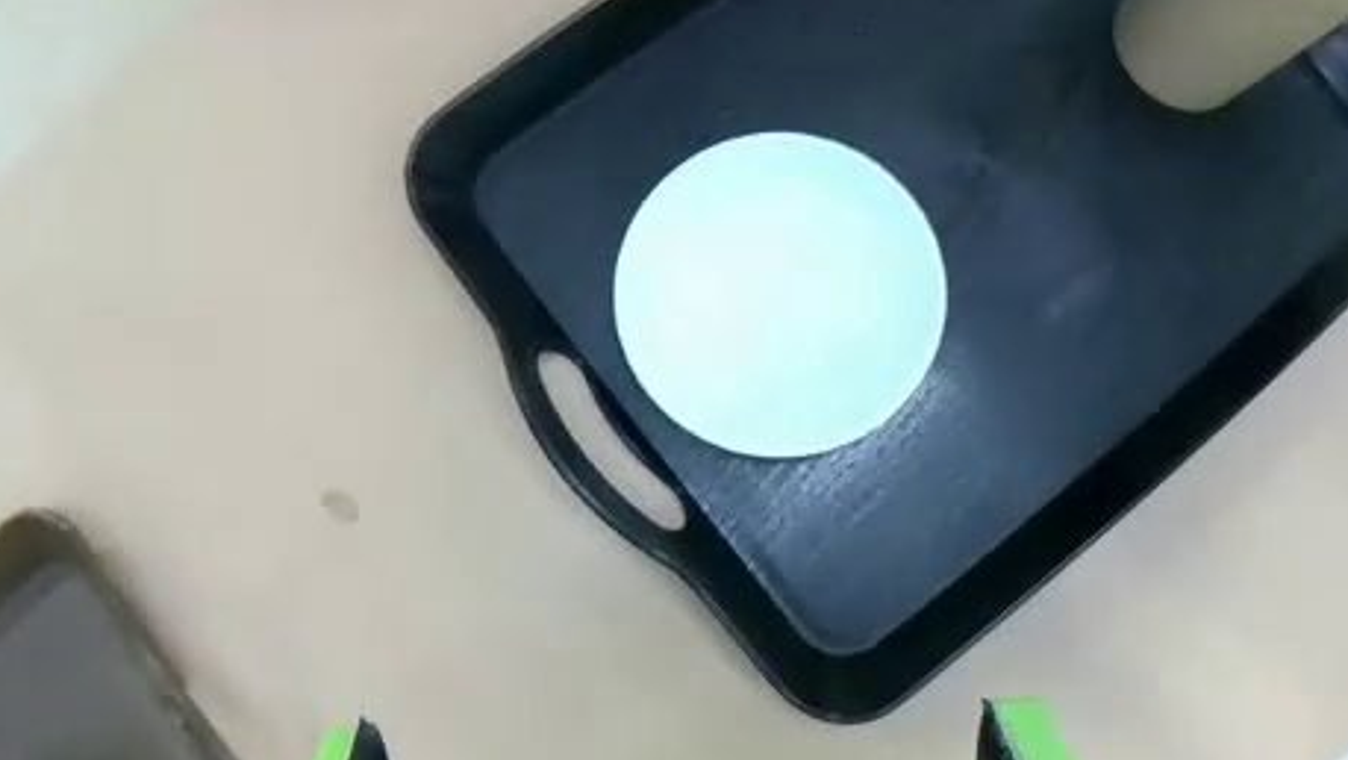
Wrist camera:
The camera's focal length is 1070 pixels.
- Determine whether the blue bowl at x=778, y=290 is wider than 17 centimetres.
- No.
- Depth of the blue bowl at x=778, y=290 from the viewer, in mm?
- Approx. 364 millimetres.
